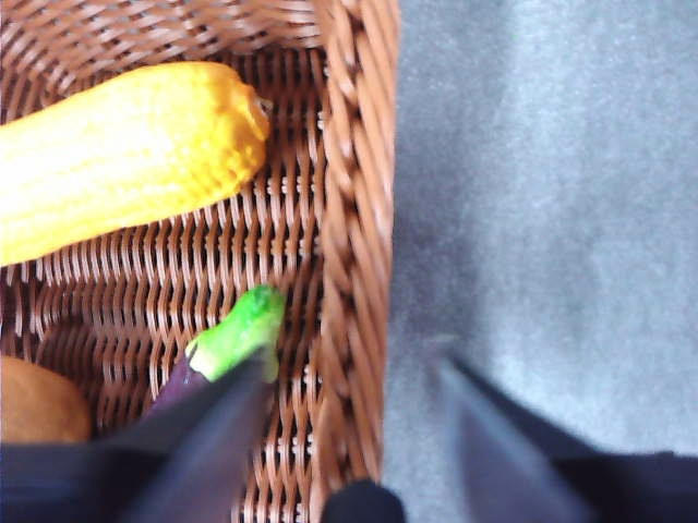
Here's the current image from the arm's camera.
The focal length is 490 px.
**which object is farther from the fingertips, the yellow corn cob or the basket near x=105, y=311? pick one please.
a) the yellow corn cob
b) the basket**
b

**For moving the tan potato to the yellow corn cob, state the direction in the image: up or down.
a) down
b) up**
b

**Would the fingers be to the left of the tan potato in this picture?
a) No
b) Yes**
a

